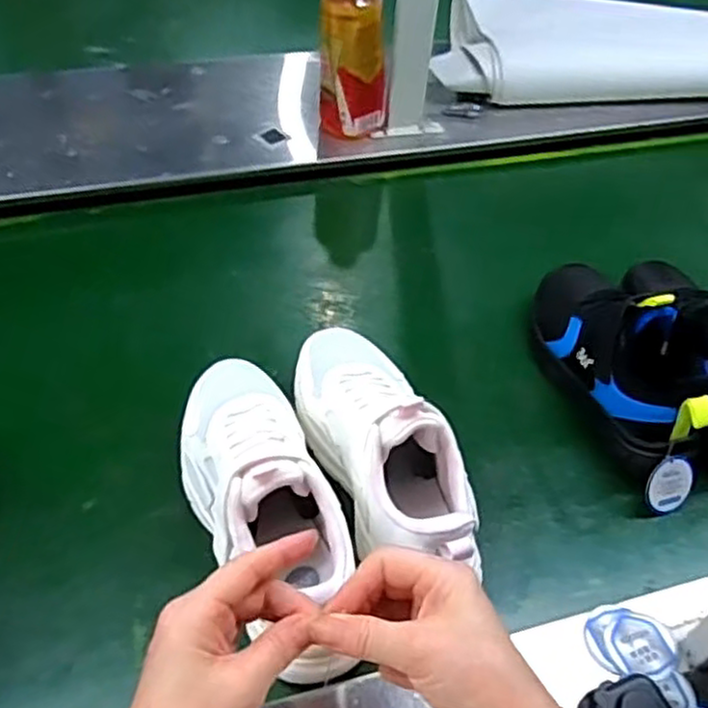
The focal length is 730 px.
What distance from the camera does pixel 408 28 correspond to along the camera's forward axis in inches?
32.37

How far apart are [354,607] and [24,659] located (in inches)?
10.35

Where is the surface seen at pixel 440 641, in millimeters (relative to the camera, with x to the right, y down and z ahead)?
(41, 134, 329)

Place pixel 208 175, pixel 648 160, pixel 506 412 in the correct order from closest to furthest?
pixel 506 412 → pixel 208 175 → pixel 648 160

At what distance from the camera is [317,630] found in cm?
35.9

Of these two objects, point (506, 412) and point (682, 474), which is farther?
point (506, 412)

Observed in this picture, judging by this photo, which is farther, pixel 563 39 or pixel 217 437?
pixel 563 39

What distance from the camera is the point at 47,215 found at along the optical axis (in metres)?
0.794

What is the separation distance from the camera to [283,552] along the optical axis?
371 mm

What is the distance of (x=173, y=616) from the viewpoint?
335 millimetres

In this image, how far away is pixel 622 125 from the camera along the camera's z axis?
0.976 metres

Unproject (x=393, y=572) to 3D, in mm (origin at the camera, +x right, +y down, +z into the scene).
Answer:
(20, 112, 364)

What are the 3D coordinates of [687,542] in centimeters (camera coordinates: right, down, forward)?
(26.8, 15.1, 56.7)

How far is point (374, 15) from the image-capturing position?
0.799 meters

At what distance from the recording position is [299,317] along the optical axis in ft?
2.365

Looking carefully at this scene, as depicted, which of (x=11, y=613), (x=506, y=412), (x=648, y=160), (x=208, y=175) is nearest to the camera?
(x=11, y=613)

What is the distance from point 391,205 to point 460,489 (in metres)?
0.438

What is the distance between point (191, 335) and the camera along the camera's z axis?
0.682 meters

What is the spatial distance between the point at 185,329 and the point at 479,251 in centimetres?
32.5

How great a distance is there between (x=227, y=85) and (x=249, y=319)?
435 millimetres

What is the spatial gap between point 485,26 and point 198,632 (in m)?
0.833

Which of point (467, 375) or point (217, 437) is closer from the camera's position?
point (217, 437)

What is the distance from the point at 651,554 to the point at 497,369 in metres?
0.220
